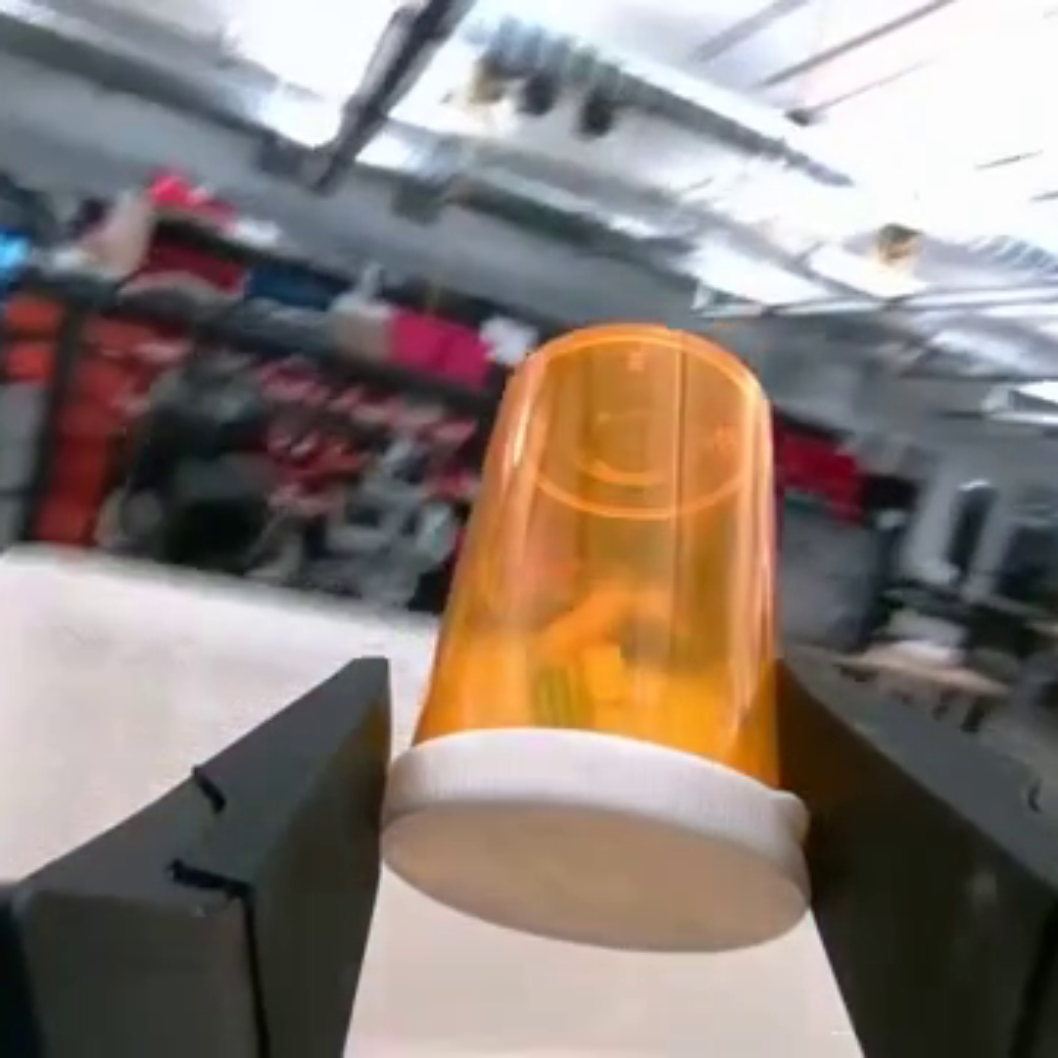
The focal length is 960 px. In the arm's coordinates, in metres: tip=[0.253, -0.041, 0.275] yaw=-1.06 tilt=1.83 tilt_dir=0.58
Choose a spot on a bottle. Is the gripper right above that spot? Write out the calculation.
Bottle: pixel (603, 636)
Spot straight below the gripper: (575, 693)
Gap right in the image ≈ -0.002 m
Gap up in the image ≈ -0.017 m, after correcting for the viewing angle (in raw pixels, the point is above the landing spot)
Image right, in the arm's axes = (cos(yaw), sin(yaw)) = (cos(-1.06), sin(-1.06)) = (0.489, -0.872)
Image up, in the arm's axes = (-sin(yaw), cos(yaw)) = (0.872, 0.489)
Move = gap right * image right + gap up * image up = -0.002 * (0.489, -0.872) + (-0.017) * (0.872, 0.489) = (-0.016, -0.007) m
New position = tip + move = (0.253, -0.041) + (-0.016, -0.007) = (0.237, -0.048) m
Length of the move = sqrt((-0.016)^2 + (-0.007)^2) = 0.017 m
Lined up (within 0.02 m)? 0.017 < 0.02, so yes
